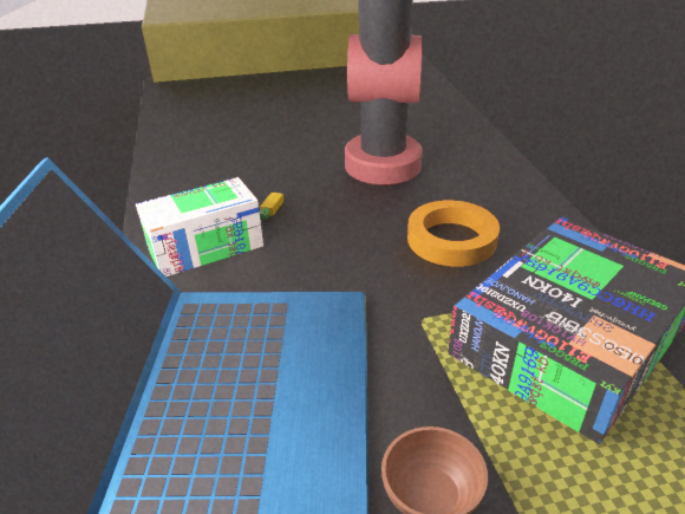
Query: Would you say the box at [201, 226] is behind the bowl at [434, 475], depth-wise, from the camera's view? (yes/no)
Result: yes
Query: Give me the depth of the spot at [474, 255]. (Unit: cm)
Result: 69.3
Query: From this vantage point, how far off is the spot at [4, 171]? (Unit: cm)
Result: 257.1
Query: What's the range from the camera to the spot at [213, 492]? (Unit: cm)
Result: 45.7
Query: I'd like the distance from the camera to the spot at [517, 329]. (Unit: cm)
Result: 51.6
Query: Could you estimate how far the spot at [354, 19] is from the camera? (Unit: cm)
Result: 122.2
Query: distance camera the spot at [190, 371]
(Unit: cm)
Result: 55.8
